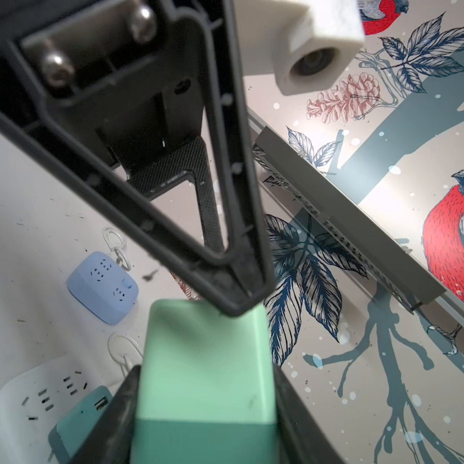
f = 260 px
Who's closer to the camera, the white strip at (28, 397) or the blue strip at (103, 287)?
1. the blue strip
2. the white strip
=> 2.
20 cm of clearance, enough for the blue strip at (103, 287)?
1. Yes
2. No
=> 1.
